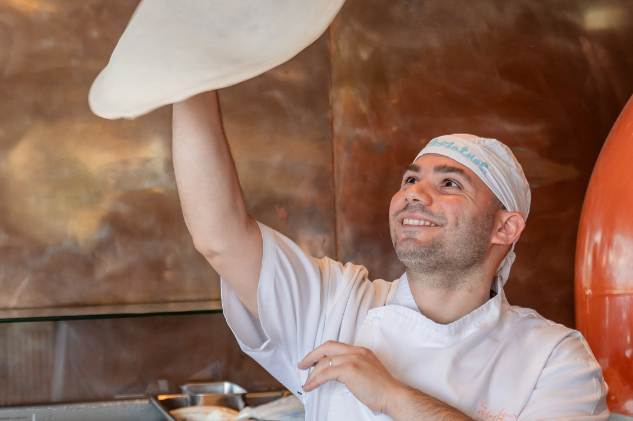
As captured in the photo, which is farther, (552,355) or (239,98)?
(239,98)

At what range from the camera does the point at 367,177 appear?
303 centimetres

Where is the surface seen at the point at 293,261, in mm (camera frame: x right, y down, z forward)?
(-39, 85, 1613)

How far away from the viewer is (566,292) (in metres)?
3.15

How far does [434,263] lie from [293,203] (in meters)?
1.41

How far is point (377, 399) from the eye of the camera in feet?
4.69

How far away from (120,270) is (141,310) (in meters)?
0.14

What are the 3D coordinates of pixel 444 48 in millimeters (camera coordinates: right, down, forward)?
(411, -520, 3082)

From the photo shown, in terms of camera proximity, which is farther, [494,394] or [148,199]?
[148,199]

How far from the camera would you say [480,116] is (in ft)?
10.1

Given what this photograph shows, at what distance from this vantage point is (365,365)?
57.6 inches

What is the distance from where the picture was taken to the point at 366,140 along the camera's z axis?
3.03m

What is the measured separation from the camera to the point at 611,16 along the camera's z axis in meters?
3.19

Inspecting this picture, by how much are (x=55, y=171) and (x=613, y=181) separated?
160cm

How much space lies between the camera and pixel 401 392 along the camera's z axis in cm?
143

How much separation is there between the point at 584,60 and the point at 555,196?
0.47 metres

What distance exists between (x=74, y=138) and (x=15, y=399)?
77cm

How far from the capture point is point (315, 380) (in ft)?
4.75

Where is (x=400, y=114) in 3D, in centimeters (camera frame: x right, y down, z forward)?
(27, -31, 304)

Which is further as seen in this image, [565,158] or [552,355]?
[565,158]

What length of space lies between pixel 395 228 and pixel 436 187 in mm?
115
